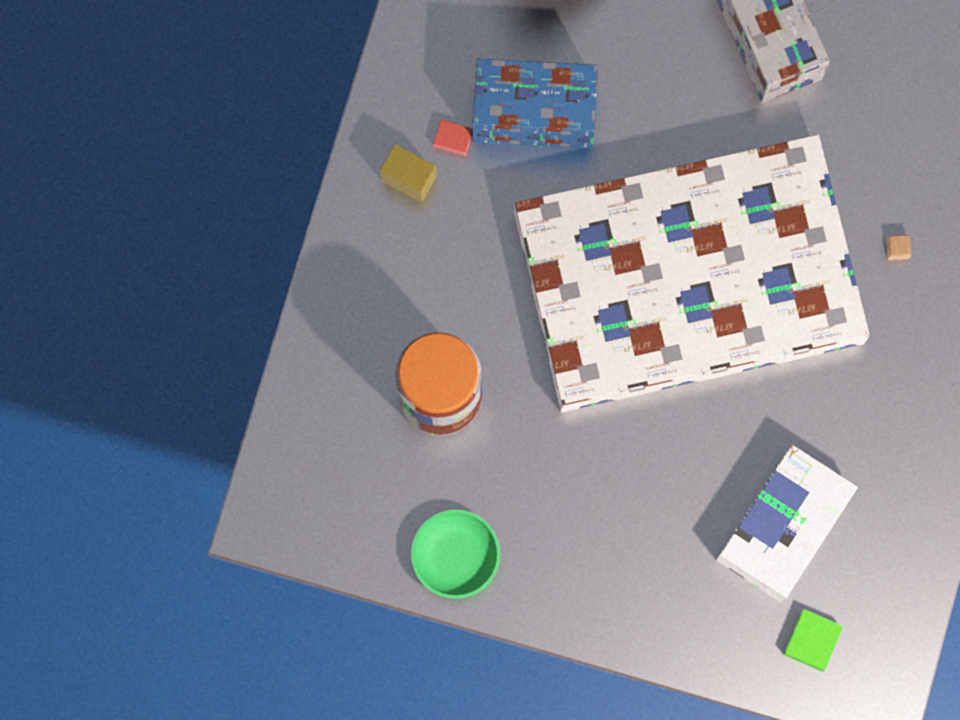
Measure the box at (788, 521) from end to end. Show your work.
Physical span ≈ 13.6 cm
Opposite edges: (749, 582), (824, 466)
Span in the image = √((824 - 749)² + (582 - 466)²) = 138 px
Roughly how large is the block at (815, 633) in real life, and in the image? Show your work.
Physical span ≈ 4.8 cm
Opposite edges: (803, 663), (822, 618)
Span in the image = √((822 - 803)² + (663 - 618)²) = 49 px
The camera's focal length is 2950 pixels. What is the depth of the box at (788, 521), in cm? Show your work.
Depth = focal length · physical span / span in the image = 2950 · 13.6 / 138 = 290.7 cm
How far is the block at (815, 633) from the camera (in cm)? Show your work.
Depth = focal length · physical span / span in the image = 2950 · 4.8 / 49 = 289.0 cm
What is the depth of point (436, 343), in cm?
283.9
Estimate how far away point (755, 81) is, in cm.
301.5
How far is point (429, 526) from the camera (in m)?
2.94
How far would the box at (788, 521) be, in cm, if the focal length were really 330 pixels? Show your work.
Depth = focal length · physical span / span in the image = 330 · 13.6 / 138 = 32.5 cm
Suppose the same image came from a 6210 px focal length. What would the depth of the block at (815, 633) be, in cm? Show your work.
Depth = focal length · physical span / span in the image = 6210 · 4.8 / 49 = 608.3 cm
